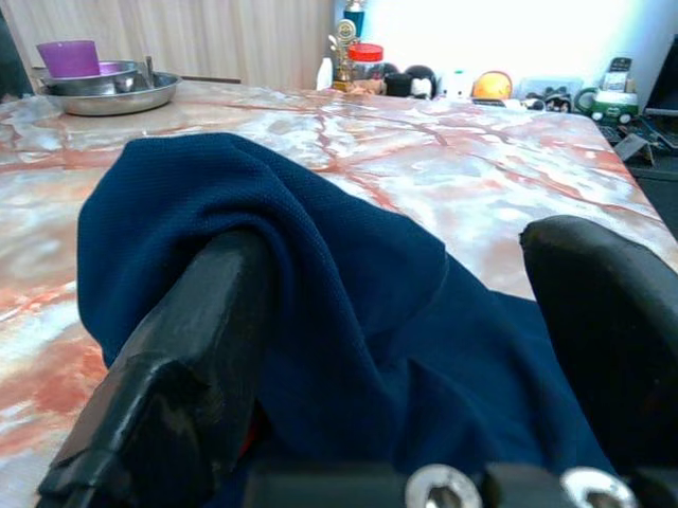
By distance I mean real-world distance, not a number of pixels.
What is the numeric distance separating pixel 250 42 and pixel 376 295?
34.33 inches

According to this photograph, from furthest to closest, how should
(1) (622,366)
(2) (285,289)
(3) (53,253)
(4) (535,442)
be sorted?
(3) (53,253) → (4) (535,442) → (2) (285,289) → (1) (622,366)

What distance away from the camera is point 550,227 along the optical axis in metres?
0.092

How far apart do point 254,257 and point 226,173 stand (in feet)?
0.060

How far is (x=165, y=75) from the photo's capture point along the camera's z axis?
70.4cm

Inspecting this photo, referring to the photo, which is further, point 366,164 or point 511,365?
point 366,164

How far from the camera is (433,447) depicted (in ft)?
0.449

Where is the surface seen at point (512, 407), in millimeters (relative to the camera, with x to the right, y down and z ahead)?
(62, 58, 155)

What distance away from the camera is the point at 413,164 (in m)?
0.443

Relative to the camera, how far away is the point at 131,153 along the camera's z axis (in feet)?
0.276

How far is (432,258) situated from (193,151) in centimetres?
7.0

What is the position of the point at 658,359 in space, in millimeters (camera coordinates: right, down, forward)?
(45, 16, 61)

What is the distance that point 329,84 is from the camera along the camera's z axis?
108.6cm

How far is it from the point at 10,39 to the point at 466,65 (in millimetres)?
1142

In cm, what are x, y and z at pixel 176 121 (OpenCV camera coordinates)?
(-21.8, -16.9, 56.1)

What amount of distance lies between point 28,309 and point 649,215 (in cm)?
46.2

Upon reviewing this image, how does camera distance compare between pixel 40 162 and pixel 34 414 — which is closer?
pixel 34 414

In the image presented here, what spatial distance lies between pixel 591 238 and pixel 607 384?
2.6 cm

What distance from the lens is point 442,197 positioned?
37.6cm

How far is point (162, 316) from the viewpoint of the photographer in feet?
0.197

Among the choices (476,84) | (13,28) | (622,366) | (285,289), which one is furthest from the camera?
(476,84)

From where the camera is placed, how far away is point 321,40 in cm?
118.3

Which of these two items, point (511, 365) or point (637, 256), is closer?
point (637, 256)
